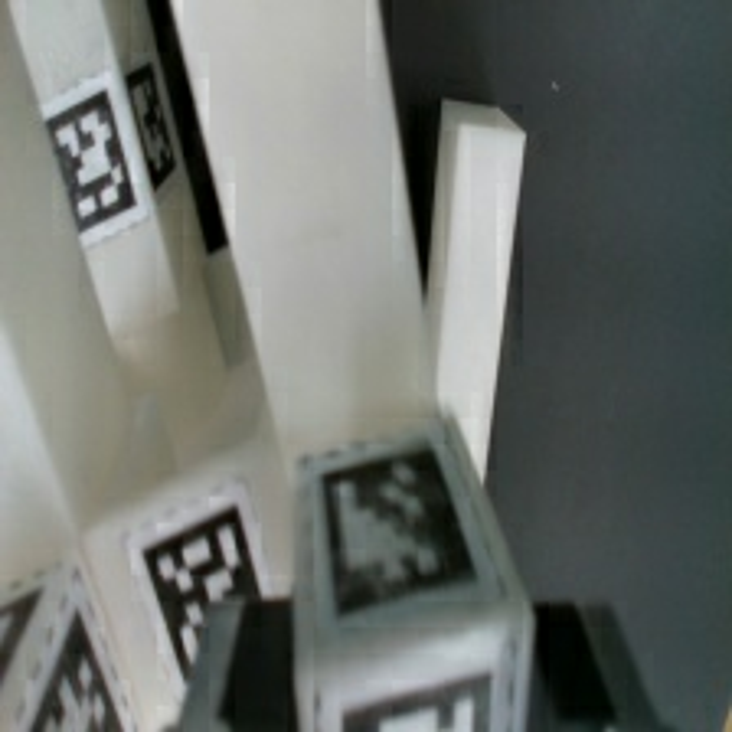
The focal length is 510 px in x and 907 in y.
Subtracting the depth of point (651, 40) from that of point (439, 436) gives -9.4 cm.
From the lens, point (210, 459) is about 10.1 cm away.
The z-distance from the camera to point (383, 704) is 6.3 cm.
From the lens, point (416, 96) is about 18.3 cm away.
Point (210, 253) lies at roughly 18.4 cm from the camera.
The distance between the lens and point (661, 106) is 19.0 cm.
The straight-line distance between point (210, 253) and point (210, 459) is 9.3 cm.
